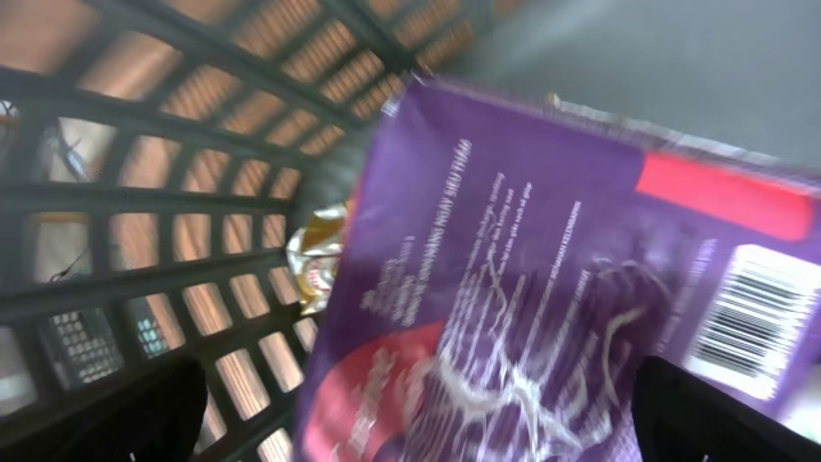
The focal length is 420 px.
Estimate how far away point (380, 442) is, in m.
0.120
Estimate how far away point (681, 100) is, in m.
0.173
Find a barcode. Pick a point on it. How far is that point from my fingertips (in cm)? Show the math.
Where the fingertips would meet: pixel (409, 379), depth ≈ 9.5 cm
Barcode: pixel (762, 306), depth ≈ 9.4 cm
Ahead = object depth − fingertip depth = 9.4 − 9.5 = -0.1 cm
Right of the fingertips ≈ 8.1 cm
Down from the fingertips ≈ -1.7 cm
Total distance = √(ahead² + right² + down²) = √((-0.1)² + 8.1² + (-1.7)²) = 8.3 cm
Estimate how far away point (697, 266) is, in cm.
9.7
